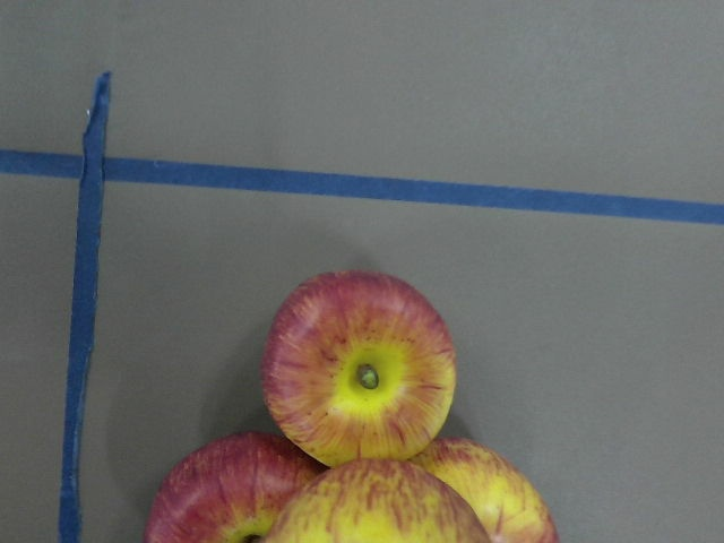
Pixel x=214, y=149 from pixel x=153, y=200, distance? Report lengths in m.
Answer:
0.033m
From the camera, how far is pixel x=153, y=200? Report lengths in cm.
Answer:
21.7cm
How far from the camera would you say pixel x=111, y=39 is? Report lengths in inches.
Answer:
8.5in
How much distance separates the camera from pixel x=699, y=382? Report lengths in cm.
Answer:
24.1cm
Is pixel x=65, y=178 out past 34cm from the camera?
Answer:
no
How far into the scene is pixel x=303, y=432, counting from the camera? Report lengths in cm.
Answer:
16.7cm
